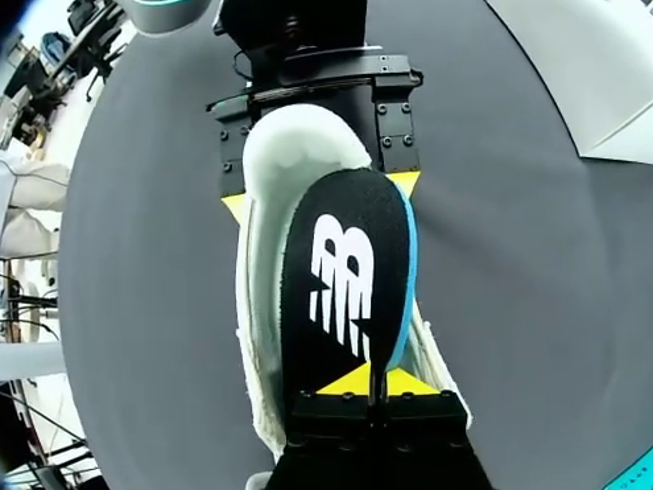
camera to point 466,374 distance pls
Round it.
0.16 m
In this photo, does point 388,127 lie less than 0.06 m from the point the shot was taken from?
no
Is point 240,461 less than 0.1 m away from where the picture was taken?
no
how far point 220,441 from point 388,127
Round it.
0.27 m
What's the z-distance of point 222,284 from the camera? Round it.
0.21 m
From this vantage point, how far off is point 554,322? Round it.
0.16 m
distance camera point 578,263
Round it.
0.16 m
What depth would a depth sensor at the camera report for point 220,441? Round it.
0.18 m
